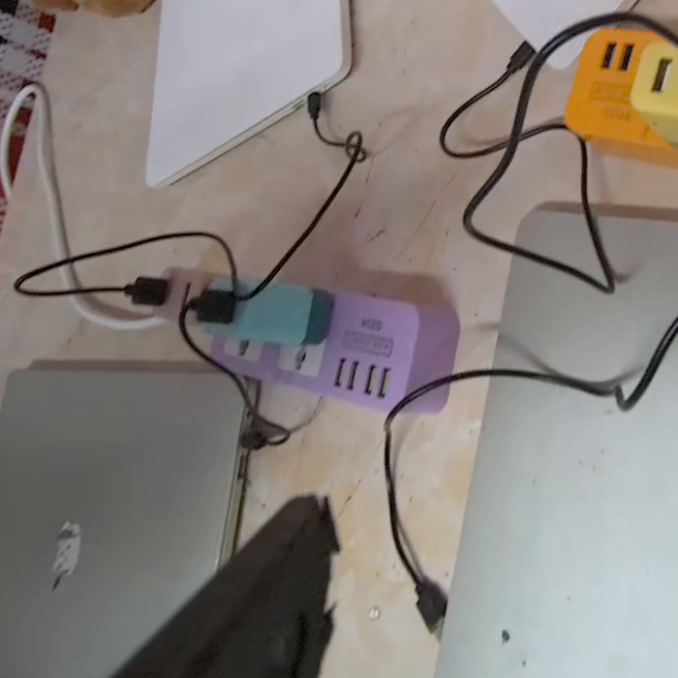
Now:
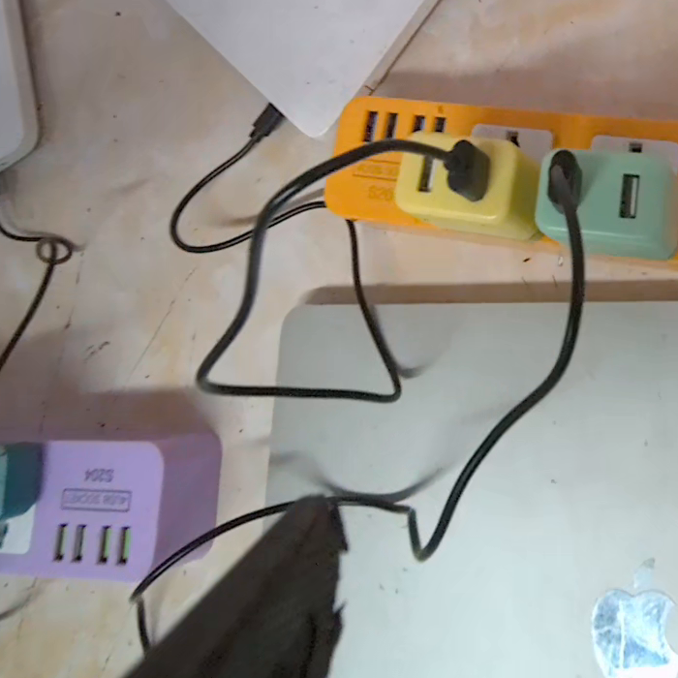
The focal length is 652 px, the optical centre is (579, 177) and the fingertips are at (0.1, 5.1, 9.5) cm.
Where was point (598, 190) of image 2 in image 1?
out of view
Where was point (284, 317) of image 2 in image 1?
[520, 219]
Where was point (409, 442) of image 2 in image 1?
[616, 339]
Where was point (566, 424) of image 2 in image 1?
out of view
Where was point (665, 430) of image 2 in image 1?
out of view
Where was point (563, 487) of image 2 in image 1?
out of view
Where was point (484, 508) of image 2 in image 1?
[677, 405]
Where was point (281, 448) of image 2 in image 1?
[507, 332]
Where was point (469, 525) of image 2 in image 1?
[661, 418]
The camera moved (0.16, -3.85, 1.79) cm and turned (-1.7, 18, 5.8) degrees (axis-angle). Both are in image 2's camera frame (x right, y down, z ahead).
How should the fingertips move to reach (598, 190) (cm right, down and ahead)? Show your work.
Match in image 1: out of view, so can't triangulate
Depth by eye ~ 19.8 cm
Right of the camera = (x - centre x) * depth / focal length = (598 - 579) * 19.8 / 652 = 0.6 cm
Down from the camera = (y - centre y) * depth / focal length = (190 - 177) * 19.8 / 652 = 0.4 cm
From the fingertips = (right, down, depth) - fingertips = (0.6, 0.4, 19.8) - (0.1, 5.1, 9.5) = (0.5, -4.7, 10.3) cm
Between the fingers? no
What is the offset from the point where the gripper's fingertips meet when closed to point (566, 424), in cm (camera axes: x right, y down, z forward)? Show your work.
Match in image 1: out of view, so can't triangulate
Depth by eye ~ 24.6 cm
Right of the camera ~ -0.5 cm
Down from the camera ~ 8.7 cm
From the fingertips = (right, down, depth) - fingertips = (-0.5, 8.7, 24.6) - (0.1, 5.1, 9.5) = (-0.6, 3.6, 15.1) cm
Between the fingers? no
